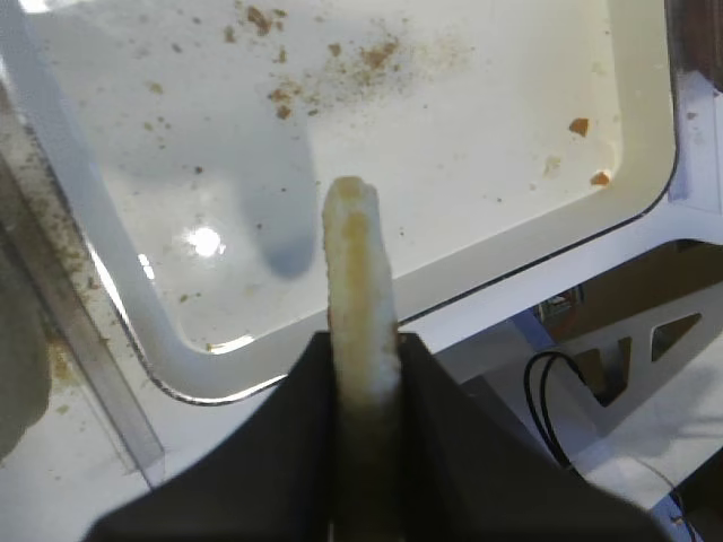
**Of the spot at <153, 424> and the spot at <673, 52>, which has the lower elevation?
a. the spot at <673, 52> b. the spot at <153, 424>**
b

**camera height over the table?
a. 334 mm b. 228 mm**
b

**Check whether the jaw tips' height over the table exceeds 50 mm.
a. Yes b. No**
a

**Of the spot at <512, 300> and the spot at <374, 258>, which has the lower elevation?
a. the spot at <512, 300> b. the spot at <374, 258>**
a

